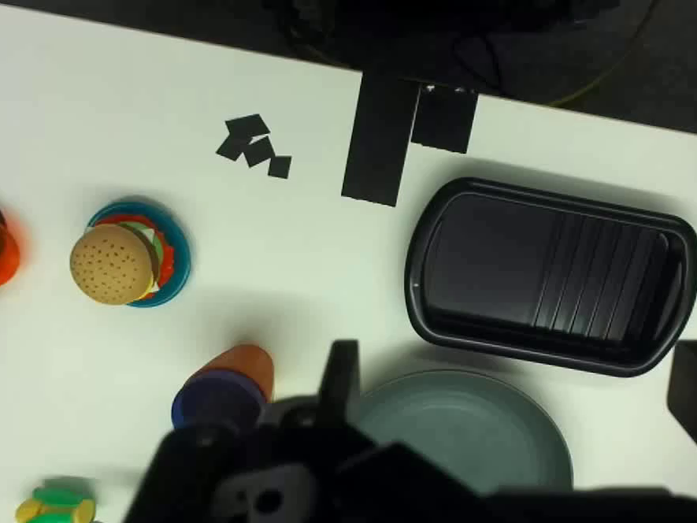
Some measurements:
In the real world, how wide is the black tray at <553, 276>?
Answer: about 15.1 centimeters
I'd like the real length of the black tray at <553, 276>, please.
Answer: about 25.9 centimeters
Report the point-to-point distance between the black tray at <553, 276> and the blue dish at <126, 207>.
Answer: about 38.8 centimeters
